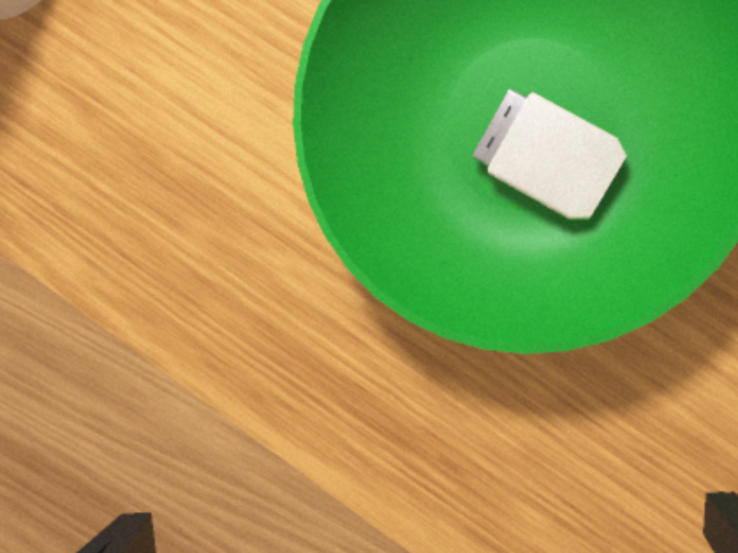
Query: Based on this photo, what's the distance between point (571, 189) and point (478, 372)?
A: 133 mm
B: 82 mm
Result: B
Query: The bowl @ (571, 34) to the plug @ (550, 154), how far?
A: 25 mm
B: 168 mm
C: 47 mm
D: 89 mm
Result: C
Query: Camera-to-plug @ (550, 154) range?
A: 234 mm
B: 354 mm
C: 808 mm
D: 535 mm
Result: A
Query: What's the as-the-crow-flies distance from point (32, 245) to point (256, 423)?
A: 131 mm
B: 419 mm
C: 234 mm
Result: A
